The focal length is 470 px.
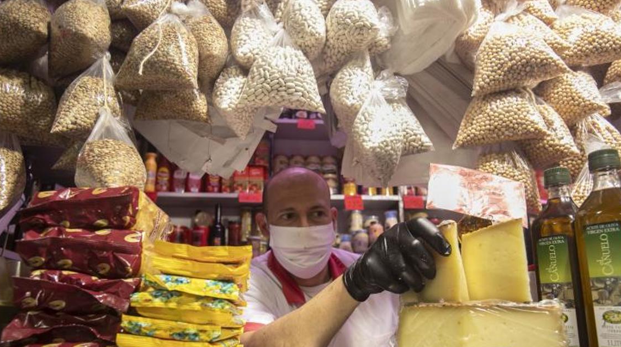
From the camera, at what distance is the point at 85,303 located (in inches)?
36.8

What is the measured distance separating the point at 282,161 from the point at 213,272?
2.62 meters

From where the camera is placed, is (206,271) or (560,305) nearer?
(560,305)

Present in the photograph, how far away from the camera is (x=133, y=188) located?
0.99 m

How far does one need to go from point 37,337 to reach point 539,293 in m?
1.04

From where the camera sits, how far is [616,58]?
1362 mm

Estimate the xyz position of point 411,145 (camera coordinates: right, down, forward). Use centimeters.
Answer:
(27, -7, 126)

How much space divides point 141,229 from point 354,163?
2.22ft

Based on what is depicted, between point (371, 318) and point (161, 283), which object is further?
point (371, 318)

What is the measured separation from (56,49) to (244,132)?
0.53 metres

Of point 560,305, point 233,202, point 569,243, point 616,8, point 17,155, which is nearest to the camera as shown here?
point 560,305

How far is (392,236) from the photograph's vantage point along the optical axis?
3.35 feet

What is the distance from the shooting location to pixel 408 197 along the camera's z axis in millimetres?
3147

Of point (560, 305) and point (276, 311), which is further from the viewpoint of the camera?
point (276, 311)

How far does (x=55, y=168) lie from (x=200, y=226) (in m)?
2.19

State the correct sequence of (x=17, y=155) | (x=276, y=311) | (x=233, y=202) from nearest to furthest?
(x=17, y=155), (x=276, y=311), (x=233, y=202)

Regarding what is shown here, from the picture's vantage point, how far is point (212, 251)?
979 mm

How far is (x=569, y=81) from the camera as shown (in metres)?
1.36

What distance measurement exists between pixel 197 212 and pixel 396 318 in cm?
190

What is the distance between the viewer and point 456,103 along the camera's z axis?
4.94 feet

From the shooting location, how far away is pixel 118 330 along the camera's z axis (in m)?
0.96

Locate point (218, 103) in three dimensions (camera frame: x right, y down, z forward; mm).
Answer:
(-251, -190, 1288)

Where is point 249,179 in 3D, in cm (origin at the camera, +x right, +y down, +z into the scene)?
(-43, 4, 332)
